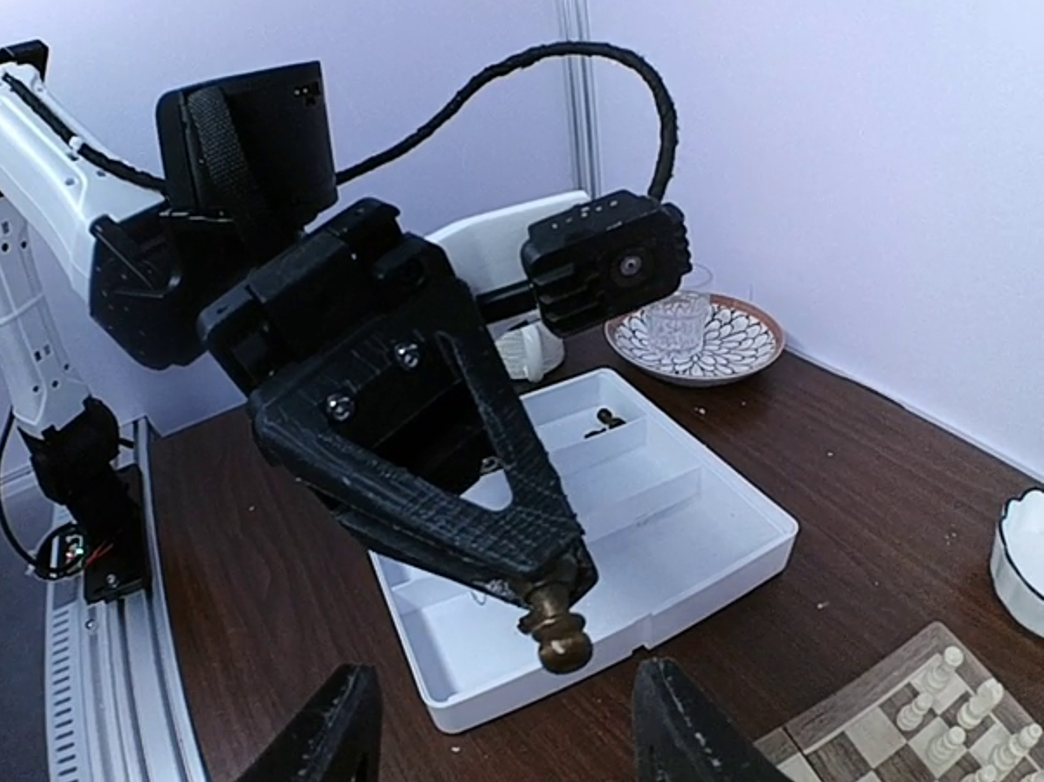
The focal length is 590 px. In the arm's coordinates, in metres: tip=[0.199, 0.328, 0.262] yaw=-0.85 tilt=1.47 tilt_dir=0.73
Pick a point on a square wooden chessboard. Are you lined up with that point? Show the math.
Square wooden chessboard: pixel (845, 748)
Going straight down, the gripper lands: below the image
Gap right in the image ~ 0.165 m
Gap up in the image ~ 0.057 m
Image right, in the arm's axes = (cos(yaw), sin(yaw)) = (cos(-0.85), sin(-0.85)) = (0.660, -0.751)
Image up, in the arm's axes = (-sin(yaw), cos(yaw)) = (0.751, 0.660)
Move = gap right * image right + gap up * image up = 0.165 * (0.660, -0.751) + 0.057 * (0.751, 0.660) = (0.152, -0.086) m
Goal = tip + move = (0.199, 0.328) + (0.152, -0.086) = (0.351, 0.242) m
Length of the move = sqrt(0.152**2 + (-0.086)**2) = 0.175 m
Lined up (within 0.02 m)? 0.175 >= 0.02, so no
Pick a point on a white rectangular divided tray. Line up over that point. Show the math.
White rectangular divided tray: pixel (684, 538)
Going straight down, the gripper lands: below the image
Gap right in the image ~ 0.112 m
Gap up in the image ~ 0.258 m
Image right, in the arm's axes = (cos(yaw), sin(yaw)) = (cos(-0.85), sin(-0.85)) = (0.660, -0.751)
Image up, in the arm's axes = (-sin(yaw), cos(yaw)) = (0.751, 0.660)
Move = gap right * image right + gap up * image up = 0.112 * (0.660, -0.751) + 0.258 * (0.751, 0.660) = (0.268, 0.086) m
Goal = tip + move = (0.199, 0.328) + (0.268, 0.086) = (0.467, 0.414) m
Length of the move = sqrt(0.268**2 + 0.086**2) = 0.281 m
Already lined up (within 0.02 m)? 0.281 >= 0.02, so no
